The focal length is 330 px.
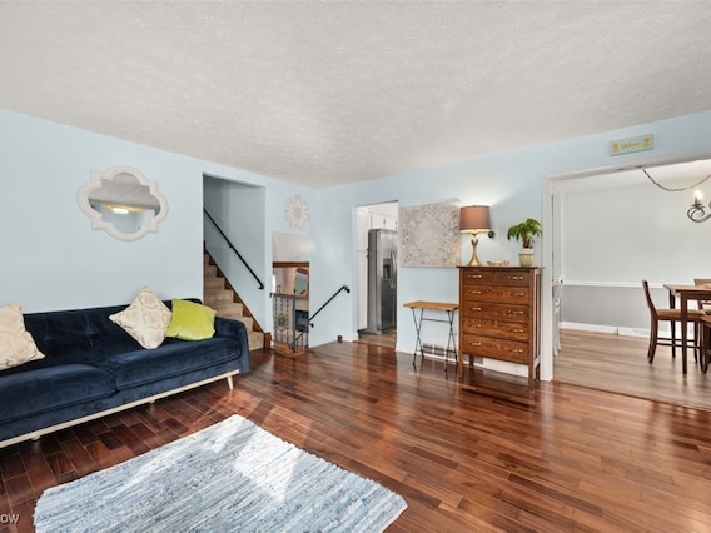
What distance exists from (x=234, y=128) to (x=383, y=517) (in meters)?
3.19

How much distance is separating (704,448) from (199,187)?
514 cm

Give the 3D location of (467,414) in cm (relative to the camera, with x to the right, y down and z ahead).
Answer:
(95, 126, 279)

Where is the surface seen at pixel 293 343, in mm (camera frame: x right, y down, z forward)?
(-903, 1118, 4736)

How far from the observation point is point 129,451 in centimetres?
225

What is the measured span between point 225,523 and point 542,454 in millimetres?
1984

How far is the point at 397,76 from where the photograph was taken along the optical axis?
223 cm

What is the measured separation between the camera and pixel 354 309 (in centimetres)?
538

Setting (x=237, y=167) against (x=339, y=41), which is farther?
(x=237, y=167)

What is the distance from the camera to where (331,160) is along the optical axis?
404 cm

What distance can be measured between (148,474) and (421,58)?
307cm

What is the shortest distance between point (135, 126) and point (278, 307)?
2857mm

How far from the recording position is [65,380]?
229cm

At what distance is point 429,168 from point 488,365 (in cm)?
264

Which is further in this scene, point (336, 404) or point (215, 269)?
point (215, 269)

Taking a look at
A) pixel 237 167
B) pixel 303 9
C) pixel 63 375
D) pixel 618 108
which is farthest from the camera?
pixel 237 167

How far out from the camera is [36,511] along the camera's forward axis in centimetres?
168

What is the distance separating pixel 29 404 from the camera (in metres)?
2.11

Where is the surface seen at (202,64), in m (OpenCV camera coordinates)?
(-0.98, -1.28, 2.06)

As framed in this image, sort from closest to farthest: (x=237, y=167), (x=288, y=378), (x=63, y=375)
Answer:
(x=63, y=375) < (x=288, y=378) < (x=237, y=167)

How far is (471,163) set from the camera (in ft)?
13.5

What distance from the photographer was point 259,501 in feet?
5.85

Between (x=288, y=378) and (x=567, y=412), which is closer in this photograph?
(x=567, y=412)
